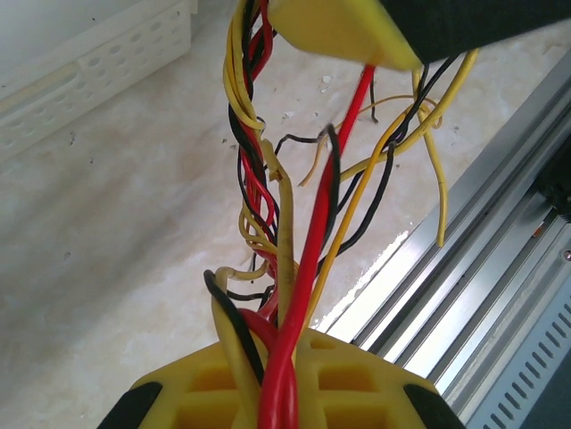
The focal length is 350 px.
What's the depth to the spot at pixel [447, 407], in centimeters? 5.8
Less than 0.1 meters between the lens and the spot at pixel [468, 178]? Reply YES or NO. NO
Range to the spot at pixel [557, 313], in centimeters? 30.9
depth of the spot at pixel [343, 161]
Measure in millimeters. 291
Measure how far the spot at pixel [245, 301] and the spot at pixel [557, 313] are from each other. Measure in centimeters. 27.8
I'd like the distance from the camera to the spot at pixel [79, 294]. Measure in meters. 0.241
